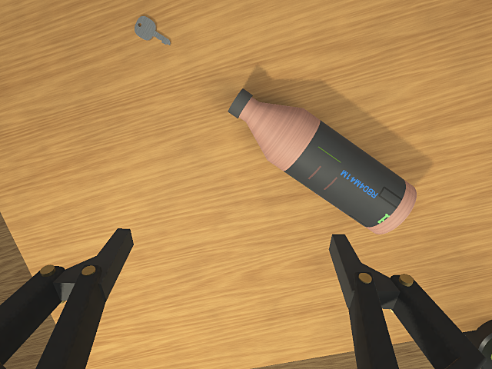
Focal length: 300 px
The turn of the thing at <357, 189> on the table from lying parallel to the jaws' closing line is 32 deg.
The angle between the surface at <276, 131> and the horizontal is 26 deg.
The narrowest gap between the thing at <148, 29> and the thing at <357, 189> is 10 cm.
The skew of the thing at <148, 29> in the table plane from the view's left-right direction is 32 deg.
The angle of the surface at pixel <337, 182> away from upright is 77 deg.
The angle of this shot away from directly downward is 15 deg.
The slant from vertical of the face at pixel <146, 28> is 90 deg.
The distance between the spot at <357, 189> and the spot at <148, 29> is 29 cm.
